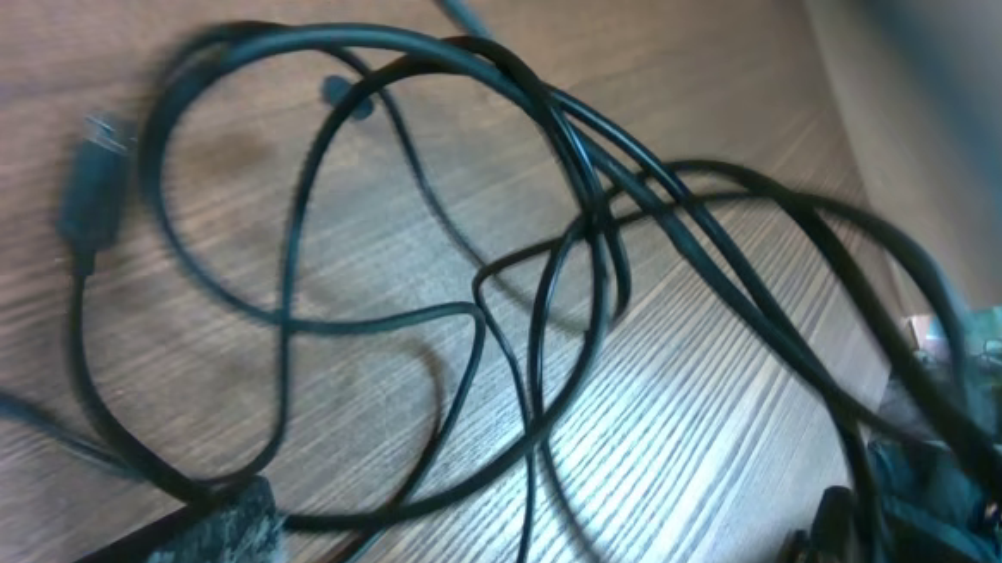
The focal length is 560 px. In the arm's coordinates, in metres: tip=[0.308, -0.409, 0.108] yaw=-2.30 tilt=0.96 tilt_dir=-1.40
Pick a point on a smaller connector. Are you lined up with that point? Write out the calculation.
Smaller connector: pixel (90, 221)
Spot straight below the gripper: (307, 479)
Offset right in the picture ≈ -0.068 m
Offset up in the picture ≈ 0.070 m
Picture right, in the arm's axes = (cos(yaw), sin(yaw)) = (cos(-2.30), sin(-2.30)) = (-0.666, -0.746)
Picture up, in the arm's axes = (-sin(yaw), cos(yaw)) = (0.746, -0.666)
Move = offset right × picture right + offset up × picture up = -0.068 × (-0.666, -0.746) + 0.070 × (0.746, -0.666) = (0.098, 0.004) m
Goal = tip + move = (0.308, -0.409) + (0.098, 0.004) = (0.406, -0.405) m
Length of the move = √(0.098² + 0.004²) = 0.098 m
Lined up (within 0.02 m)? 0.098 ≥ 0.02, so no
